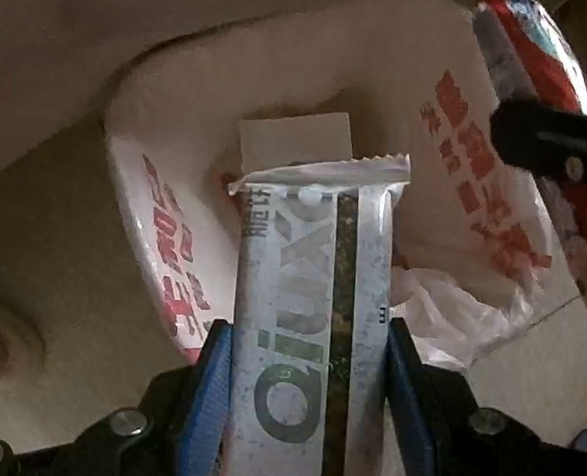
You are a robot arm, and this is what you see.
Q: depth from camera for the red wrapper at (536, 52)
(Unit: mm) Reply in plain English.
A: From the viewpoint of this photo, the red wrapper at (536, 52) is 103 mm away.
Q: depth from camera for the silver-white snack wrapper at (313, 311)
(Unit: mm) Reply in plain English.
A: From the viewpoint of this photo, the silver-white snack wrapper at (313, 311) is 111 mm away.
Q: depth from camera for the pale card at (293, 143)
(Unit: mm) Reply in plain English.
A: From the viewpoint of this photo, the pale card at (293, 143) is 394 mm away.
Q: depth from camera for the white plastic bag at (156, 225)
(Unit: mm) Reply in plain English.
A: From the viewpoint of this photo, the white plastic bag at (156, 225) is 253 mm away.
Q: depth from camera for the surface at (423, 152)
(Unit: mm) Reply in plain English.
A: From the viewpoint of this photo, the surface at (423, 152) is 362 mm away.
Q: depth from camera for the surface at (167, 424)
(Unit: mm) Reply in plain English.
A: From the viewpoint of this photo, the surface at (167, 424) is 81 mm away.
